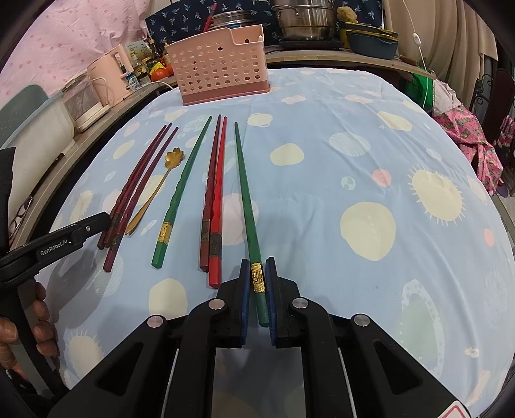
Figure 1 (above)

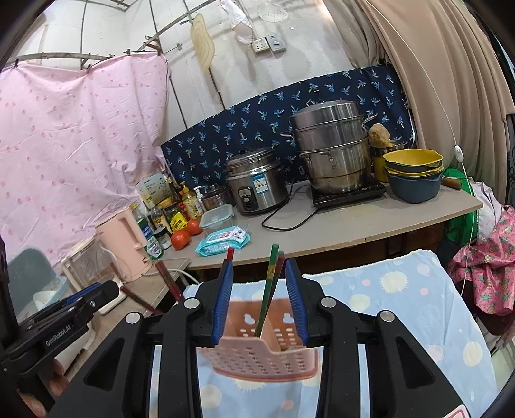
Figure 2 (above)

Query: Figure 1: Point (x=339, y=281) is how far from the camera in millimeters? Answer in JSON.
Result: {"value_mm": 111}
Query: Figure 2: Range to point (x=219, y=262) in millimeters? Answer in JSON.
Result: {"value_mm": 620}
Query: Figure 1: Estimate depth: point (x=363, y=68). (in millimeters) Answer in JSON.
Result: {"value_mm": 509}
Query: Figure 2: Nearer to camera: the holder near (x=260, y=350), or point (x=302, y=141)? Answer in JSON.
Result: {"value": "holder near (x=260, y=350)"}
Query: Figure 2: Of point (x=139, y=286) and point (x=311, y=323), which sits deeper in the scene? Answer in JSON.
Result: {"value": "point (x=139, y=286)"}
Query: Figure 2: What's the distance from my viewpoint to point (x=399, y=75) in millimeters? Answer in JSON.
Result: {"value_mm": 591}
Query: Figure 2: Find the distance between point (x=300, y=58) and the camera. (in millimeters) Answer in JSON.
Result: {"value_mm": 848}
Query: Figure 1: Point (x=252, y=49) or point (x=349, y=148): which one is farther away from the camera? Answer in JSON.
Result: {"value": "point (x=252, y=49)"}
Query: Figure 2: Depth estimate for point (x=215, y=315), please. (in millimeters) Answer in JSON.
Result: {"value_mm": 72}
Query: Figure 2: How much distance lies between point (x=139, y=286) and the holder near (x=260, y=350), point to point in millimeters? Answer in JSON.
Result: {"value_mm": 541}
